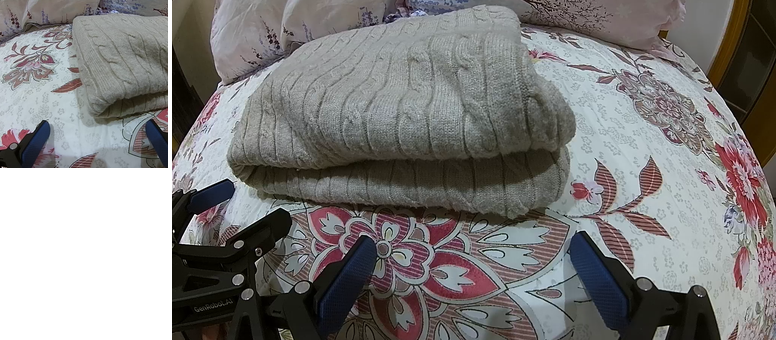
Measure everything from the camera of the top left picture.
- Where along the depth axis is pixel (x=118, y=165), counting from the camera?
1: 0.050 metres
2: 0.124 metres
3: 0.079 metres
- 3
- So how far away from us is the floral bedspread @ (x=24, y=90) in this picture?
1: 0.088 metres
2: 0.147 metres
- 2
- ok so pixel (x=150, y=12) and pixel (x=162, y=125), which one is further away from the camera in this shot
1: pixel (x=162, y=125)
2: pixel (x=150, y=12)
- 2
